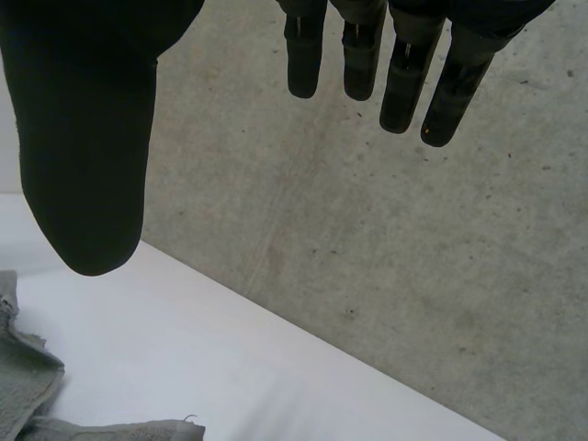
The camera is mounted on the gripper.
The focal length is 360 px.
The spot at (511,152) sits 601 millimeters from the camera.
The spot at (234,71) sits 754 millimeters from the camera.
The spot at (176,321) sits 564 millimeters from the camera.
